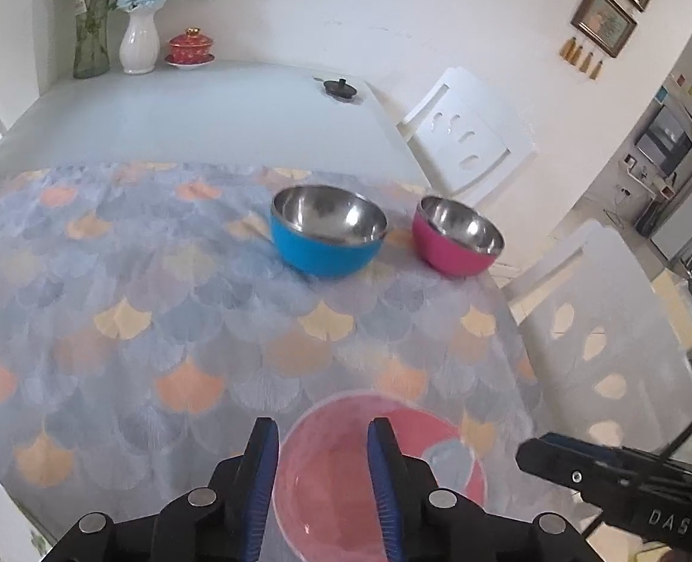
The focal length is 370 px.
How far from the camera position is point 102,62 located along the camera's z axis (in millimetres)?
608

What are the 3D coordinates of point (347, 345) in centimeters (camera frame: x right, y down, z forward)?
(0.2, 6.1, 34.9)

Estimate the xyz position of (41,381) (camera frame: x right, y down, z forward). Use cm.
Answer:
(-25.8, 7.6, 22.5)

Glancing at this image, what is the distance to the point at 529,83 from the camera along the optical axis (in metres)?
0.961

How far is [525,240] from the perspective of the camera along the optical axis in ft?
5.271

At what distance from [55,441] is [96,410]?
0.152 feet

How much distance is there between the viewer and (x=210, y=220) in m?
0.402

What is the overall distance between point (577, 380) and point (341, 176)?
0.447 meters

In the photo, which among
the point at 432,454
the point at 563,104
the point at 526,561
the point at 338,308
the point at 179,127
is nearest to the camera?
the point at 526,561

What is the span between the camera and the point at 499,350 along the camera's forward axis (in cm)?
40.9

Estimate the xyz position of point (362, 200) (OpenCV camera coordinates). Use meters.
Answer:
(0.019, -0.091, 0.411)

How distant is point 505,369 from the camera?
394mm

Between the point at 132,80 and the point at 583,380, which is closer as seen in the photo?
the point at 583,380

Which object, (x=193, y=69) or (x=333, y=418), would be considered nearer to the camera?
(x=333, y=418)

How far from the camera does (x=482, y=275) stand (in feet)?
1.598

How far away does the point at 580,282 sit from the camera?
0.452 m

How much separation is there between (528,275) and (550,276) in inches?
1.41

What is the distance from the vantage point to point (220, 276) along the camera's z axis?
1.157ft

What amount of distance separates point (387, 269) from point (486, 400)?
186 millimetres

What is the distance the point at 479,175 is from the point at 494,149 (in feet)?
0.199

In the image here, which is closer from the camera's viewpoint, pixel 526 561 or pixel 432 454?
pixel 526 561

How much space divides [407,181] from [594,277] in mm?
330

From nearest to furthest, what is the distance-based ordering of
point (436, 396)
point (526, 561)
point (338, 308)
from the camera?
1. point (526, 561)
2. point (436, 396)
3. point (338, 308)
